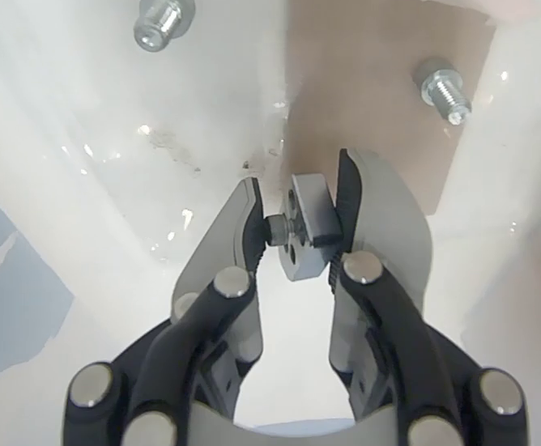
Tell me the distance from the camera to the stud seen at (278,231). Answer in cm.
12 centimeters
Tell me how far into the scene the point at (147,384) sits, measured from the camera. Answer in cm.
7 centimeters
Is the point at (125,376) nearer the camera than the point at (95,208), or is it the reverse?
the point at (125,376)
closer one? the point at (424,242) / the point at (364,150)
the point at (424,242)
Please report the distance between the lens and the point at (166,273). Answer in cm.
19 centimeters
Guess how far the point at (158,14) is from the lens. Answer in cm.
9 centimeters
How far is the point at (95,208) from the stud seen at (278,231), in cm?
8 centimeters
